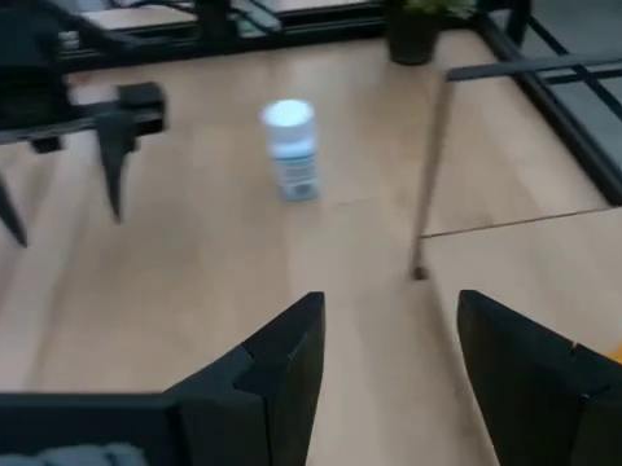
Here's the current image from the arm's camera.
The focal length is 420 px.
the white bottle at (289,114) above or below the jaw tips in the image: Above.
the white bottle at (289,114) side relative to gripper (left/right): Left.
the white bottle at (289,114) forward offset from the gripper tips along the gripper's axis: 26.7cm.
